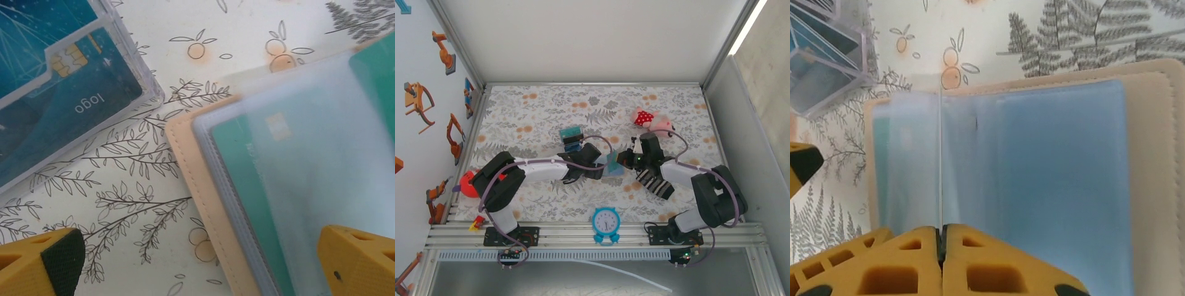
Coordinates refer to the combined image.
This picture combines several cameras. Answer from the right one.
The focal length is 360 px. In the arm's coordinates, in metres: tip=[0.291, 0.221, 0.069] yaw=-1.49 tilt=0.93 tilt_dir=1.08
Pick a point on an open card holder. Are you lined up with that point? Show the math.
Open card holder: at (1160, 170)
Spot straight below the gripper: (1037, 212)
Error right in the picture ≈ 0.036 m
Error up in the picture ≈ 0.018 m
Picture right, in the arm's axes = (cos(yaw), sin(yaw)) = (cos(-1.49), sin(-1.49)) = (0.081, -0.997)
Picture up, in the arm's axes = (-sin(yaw), cos(yaw)) = (0.997, 0.081)
Move = error right × picture right + error up × picture up = 0.036 × (0.081, -0.997) + 0.018 × (0.997, 0.081) = (0.021, -0.034) m
New position = tip + move = (0.291, 0.221) + (0.021, -0.034) = (0.312, 0.187) m
Length of the move = √(0.021² + (-0.034)²) = 0.040 m
Lined up (within 0.02 m)? 0.040 ≥ 0.02, so no
